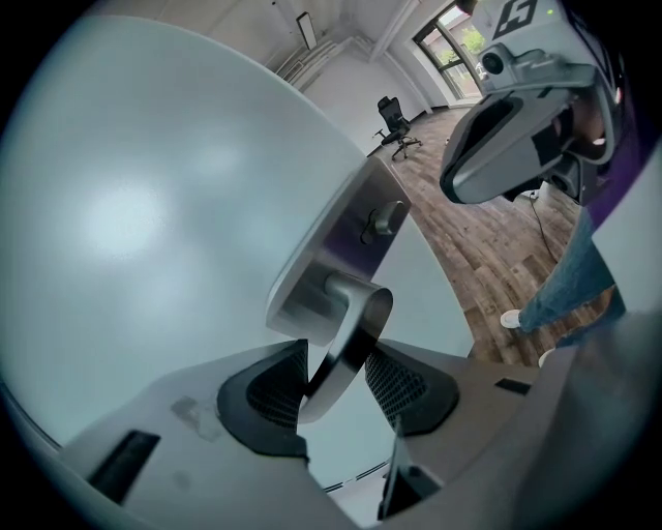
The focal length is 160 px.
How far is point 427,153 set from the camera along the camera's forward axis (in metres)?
1.95

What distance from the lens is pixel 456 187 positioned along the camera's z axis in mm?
68

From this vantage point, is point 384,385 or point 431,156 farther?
point 431,156

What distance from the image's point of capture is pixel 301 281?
0.12m

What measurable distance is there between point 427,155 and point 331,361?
2.94m

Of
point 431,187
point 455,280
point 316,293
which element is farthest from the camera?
point 431,187

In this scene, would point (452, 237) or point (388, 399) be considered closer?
point (388, 399)

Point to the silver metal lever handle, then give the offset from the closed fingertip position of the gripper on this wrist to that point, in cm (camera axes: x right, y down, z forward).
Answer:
(347, 341), offset (-0.1, -1.0, -2.8)

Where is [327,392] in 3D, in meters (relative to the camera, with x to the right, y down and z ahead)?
(-0.004, 0.079, 0.079)

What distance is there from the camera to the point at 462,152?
2.66 inches

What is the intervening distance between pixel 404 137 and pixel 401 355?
396.8cm

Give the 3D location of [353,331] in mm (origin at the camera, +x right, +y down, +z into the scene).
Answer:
(11, 37, 82)

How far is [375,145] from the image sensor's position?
3024 millimetres

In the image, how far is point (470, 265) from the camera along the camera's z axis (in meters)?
0.91

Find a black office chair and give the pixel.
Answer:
[393,111]

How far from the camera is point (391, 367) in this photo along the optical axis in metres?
0.07

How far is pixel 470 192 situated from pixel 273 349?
0.460 ft

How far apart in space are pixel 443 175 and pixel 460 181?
0.02 meters

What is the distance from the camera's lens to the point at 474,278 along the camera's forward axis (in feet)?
2.79
